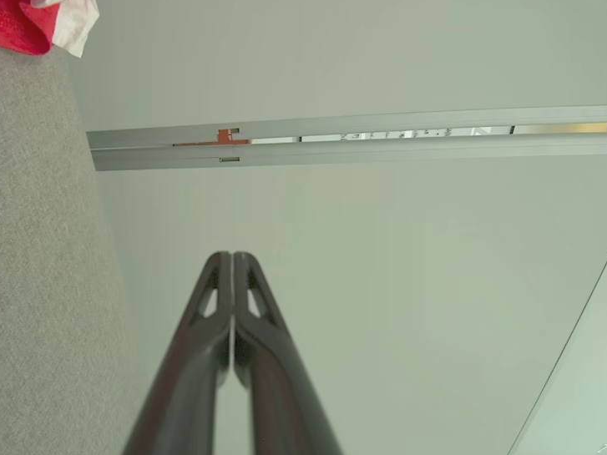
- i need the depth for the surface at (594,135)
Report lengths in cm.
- 72.8 cm
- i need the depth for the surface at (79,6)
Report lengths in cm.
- 22.9 cm
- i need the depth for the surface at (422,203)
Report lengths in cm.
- 76.9 cm
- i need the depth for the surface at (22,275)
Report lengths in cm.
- 22.2 cm
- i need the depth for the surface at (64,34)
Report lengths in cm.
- 22.3 cm
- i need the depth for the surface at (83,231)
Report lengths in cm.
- 31.8 cm
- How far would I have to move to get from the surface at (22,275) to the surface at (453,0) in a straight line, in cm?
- 64.0 cm
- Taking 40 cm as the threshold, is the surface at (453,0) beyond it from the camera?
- yes
